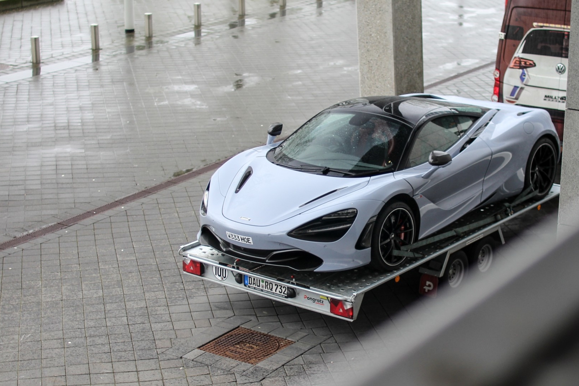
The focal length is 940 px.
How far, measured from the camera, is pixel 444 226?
963 centimetres

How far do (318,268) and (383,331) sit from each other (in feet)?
3.05

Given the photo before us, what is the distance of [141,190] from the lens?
500 inches

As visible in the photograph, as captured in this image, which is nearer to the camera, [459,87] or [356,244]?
[356,244]

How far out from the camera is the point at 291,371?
8.12 m

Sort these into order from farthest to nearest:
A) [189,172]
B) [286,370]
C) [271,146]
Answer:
[189,172], [271,146], [286,370]

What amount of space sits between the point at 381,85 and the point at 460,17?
35.3ft

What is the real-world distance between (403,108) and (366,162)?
42.8 inches

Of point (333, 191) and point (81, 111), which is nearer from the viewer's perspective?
point (333, 191)

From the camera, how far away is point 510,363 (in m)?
0.56

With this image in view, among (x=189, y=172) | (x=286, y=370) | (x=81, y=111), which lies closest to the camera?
(x=286, y=370)

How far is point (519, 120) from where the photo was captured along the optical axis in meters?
10.7

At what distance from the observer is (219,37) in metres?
21.9

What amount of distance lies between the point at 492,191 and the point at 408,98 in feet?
4.67

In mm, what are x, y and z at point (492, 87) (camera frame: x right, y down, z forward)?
(3919, -2045, 18140)

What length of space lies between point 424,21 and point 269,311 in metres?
15.8

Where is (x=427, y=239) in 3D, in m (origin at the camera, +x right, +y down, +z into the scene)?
(1.38, 0.46, 9.32)

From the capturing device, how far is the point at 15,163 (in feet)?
44.8

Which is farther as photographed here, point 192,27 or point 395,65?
point 192,27

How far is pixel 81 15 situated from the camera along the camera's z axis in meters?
23.8

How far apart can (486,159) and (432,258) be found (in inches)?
60.5

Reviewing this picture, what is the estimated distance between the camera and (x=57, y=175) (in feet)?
43.3

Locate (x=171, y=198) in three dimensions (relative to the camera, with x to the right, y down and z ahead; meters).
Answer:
(-1.55, 0.07, 12.33)
